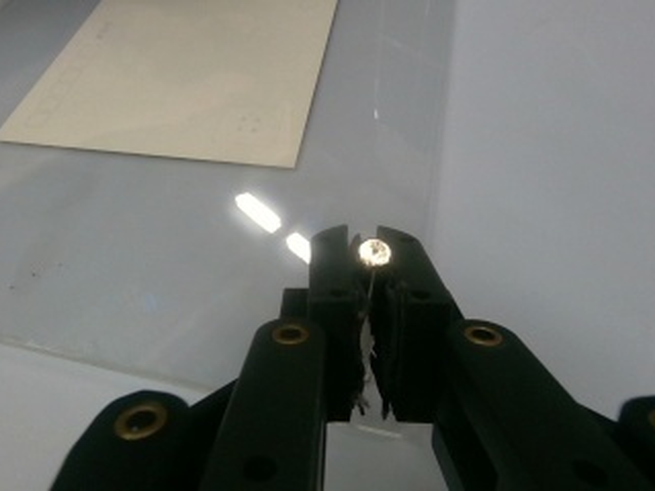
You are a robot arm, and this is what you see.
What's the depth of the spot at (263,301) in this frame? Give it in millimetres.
Roughly 148 millimetres.
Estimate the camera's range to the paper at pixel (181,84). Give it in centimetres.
Roughly 20.9 centimetres.
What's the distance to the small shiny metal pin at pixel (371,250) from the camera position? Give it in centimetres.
Roughly 9.7 centimetres.
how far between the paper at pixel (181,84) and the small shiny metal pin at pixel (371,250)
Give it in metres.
Roughly 0.158 metres.
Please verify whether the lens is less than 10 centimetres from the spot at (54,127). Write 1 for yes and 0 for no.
0
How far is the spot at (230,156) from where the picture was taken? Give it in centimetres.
Roughly 18.2 centimetres.
